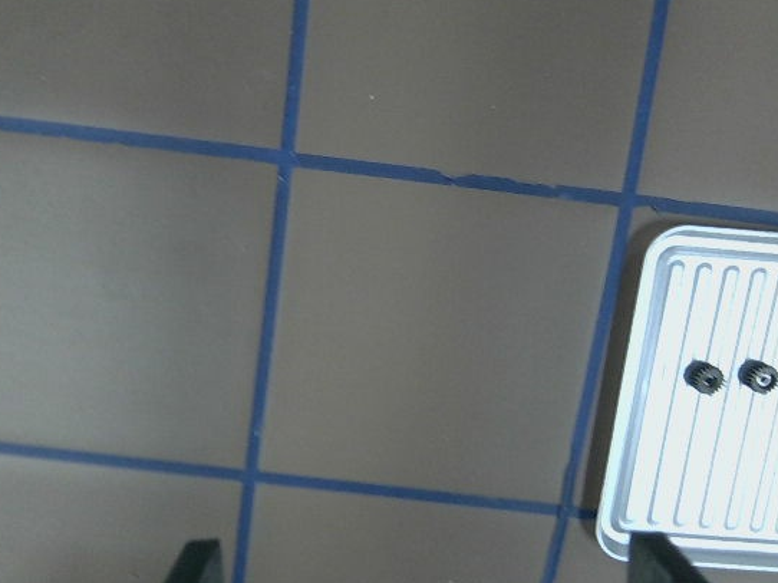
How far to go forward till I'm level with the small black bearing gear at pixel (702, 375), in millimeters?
approximately 315 mm
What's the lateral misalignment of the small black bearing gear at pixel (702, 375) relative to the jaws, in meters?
right: 0.223 m
